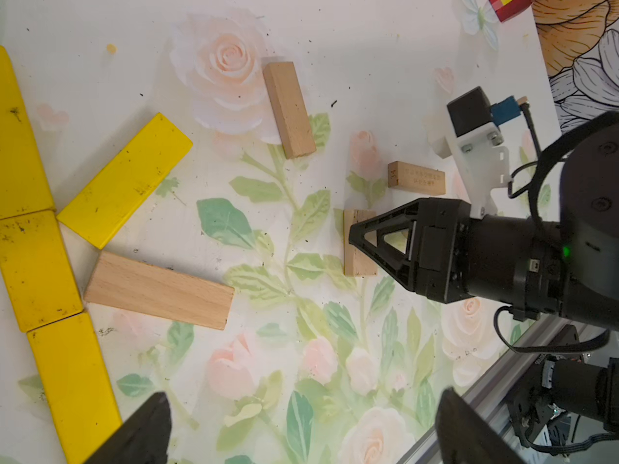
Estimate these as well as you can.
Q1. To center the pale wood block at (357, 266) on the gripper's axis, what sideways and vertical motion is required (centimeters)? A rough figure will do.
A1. Right: 5 centimeters; down: 8 centimeters

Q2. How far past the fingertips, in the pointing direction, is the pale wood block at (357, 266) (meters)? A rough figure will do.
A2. 0.20 meters

